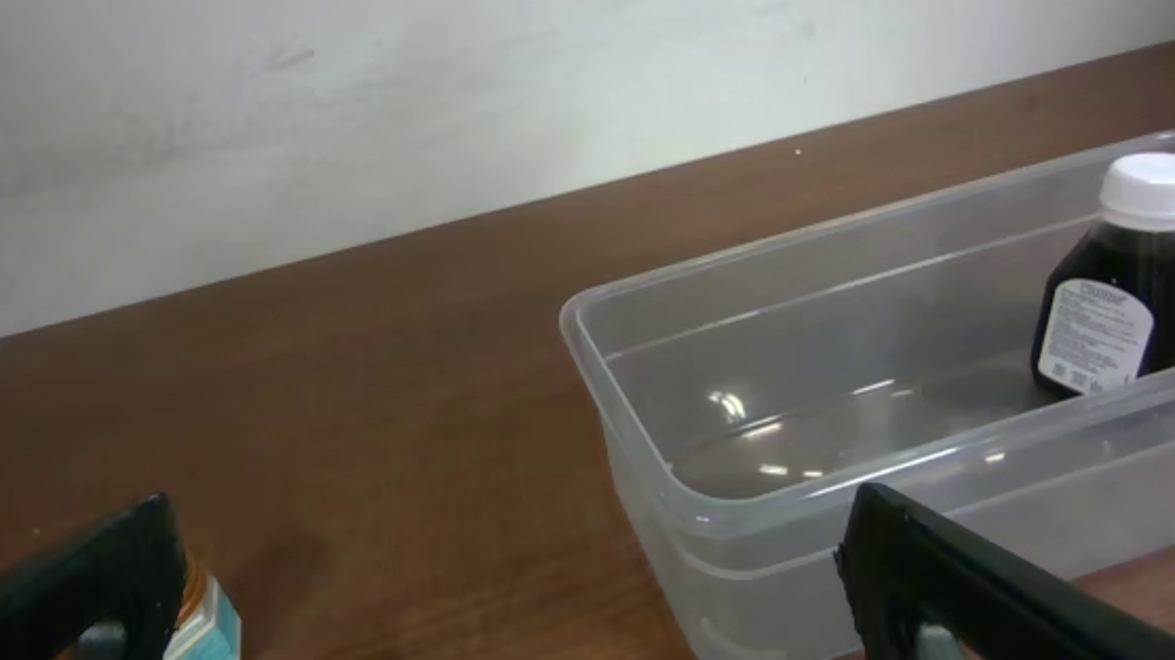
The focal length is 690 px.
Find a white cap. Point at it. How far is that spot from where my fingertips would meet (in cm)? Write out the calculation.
Where the fingertips would meet: pixel (512, 524), depth ≈ 9.5 cm
White cap: pixel (1146, 184), depth ≈ 25.8 cm
Ahead = object depth − fingertip depth = 25.8 − 9.5 = 16.3 cm
Right of the fingertips ≈ 23.9 cm
Down from the fingertips ≈ -7.1 cm
Straight-line distance = √(ahead² + right² + down²) = √(16.3² + 23.9² + (-7.1)²) = 29.8 cm
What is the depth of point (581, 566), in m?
0.289
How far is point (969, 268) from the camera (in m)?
0.329
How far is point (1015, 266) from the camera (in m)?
0.334
